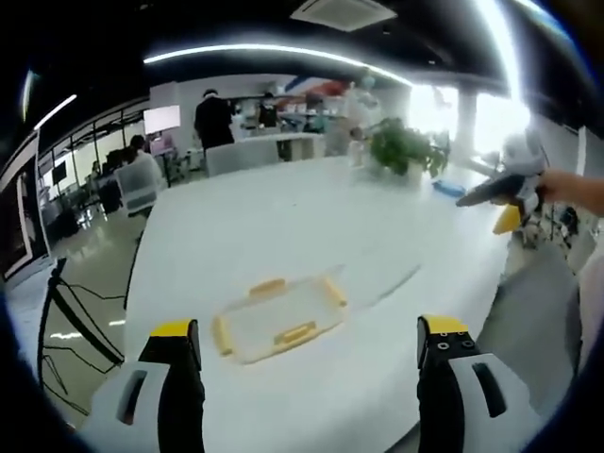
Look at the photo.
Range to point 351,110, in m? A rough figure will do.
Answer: approximately 1.55 meters
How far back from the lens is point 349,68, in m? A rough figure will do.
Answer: approximately 4.19 meters
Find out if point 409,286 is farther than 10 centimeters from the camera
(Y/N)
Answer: Y
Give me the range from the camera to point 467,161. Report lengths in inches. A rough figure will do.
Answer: approximately 131 inches
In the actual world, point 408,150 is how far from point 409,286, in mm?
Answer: approximately 640 millimeters
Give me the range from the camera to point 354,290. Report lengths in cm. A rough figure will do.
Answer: approximately 33 centimeters
